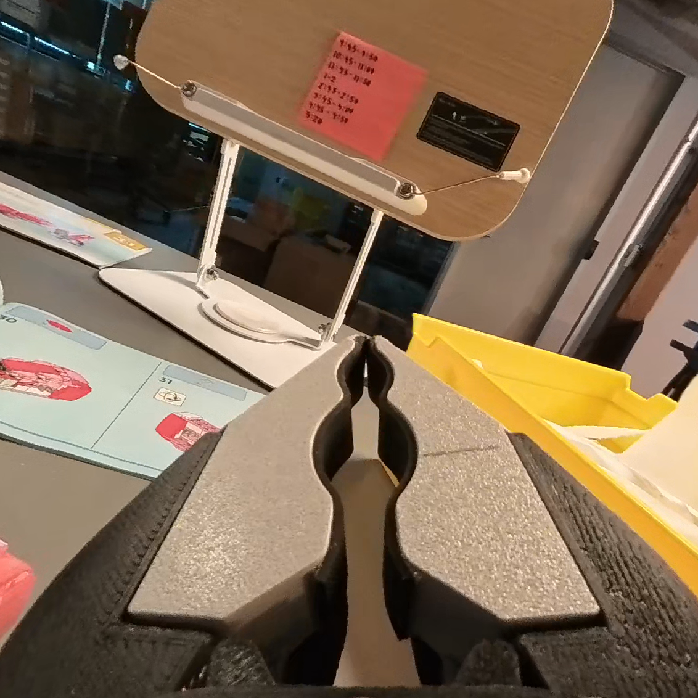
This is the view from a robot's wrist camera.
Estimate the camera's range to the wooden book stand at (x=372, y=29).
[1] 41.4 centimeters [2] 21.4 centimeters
1

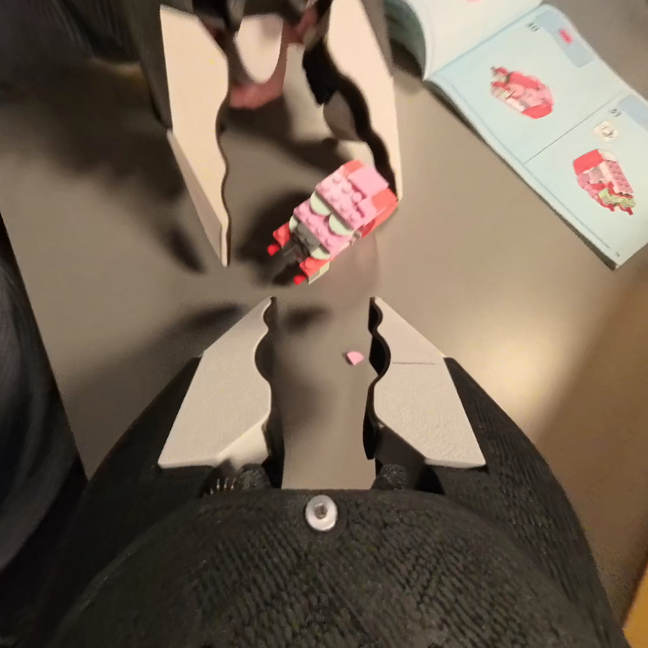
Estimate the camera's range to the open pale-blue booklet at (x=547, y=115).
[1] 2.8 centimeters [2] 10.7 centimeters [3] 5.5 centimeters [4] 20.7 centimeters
4

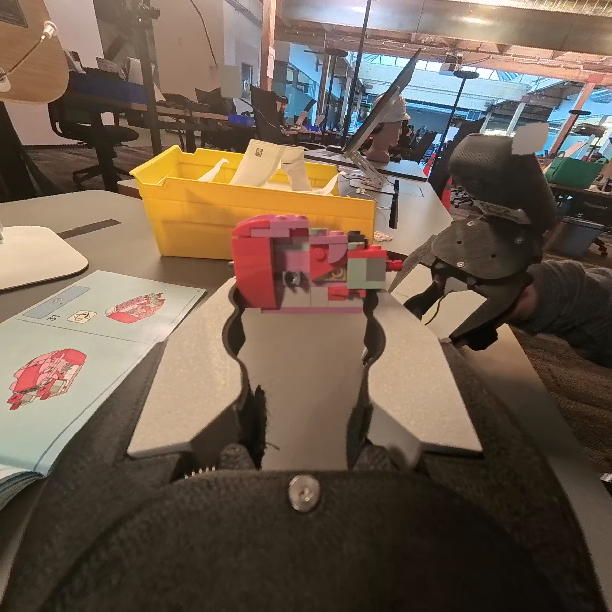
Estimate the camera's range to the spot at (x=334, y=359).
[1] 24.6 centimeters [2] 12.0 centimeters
1

